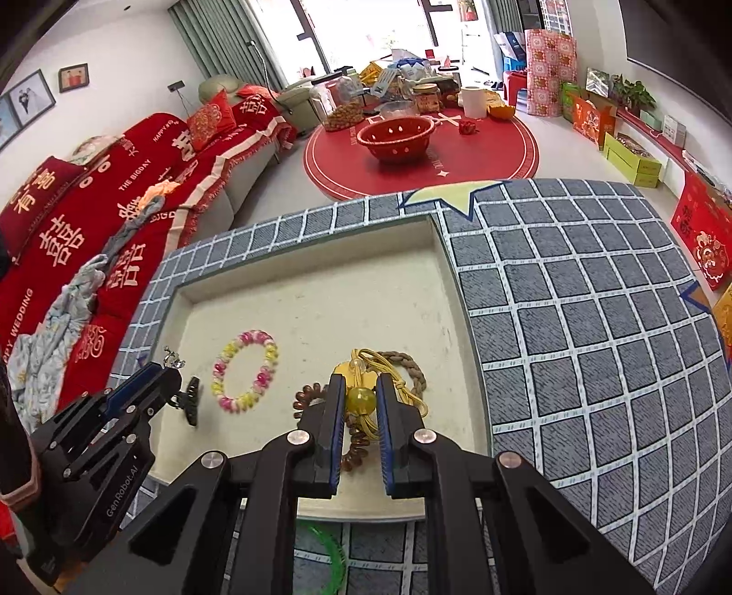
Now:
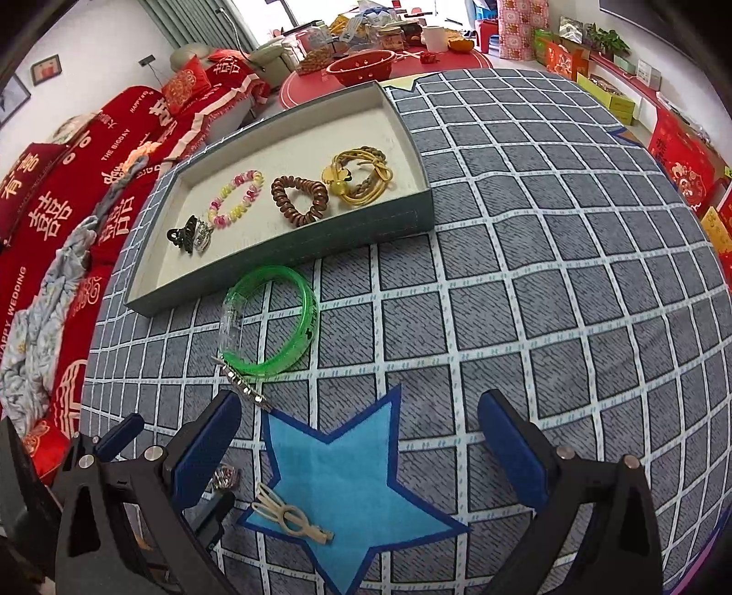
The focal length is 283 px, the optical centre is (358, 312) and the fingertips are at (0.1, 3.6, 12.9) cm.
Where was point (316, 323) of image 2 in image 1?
[344, 574]
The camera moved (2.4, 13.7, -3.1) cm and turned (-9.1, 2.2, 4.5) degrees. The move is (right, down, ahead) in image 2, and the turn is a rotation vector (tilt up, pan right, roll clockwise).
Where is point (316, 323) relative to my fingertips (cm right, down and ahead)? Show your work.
Match in image 1: (344, 574)
Lens distortion: too large to triangulate
Depth ≈ 17.4 cm
Right of the camera = (x - centre x) * depth / focal length = (316 - 358) * 17.4 / 283 = -2.6 cm
Down from the camera = (y - centre y) * depth / focal length = (323 - 312) * 17.4 / 283 = 0.7 cm
Offset = (right, down, depth) - fingertips = (-2.6, 0.7, 17.4) - (0.1, 3.6, 12.9) = (-2.7, -2.9, 4.5) cm
Between the fingers? no
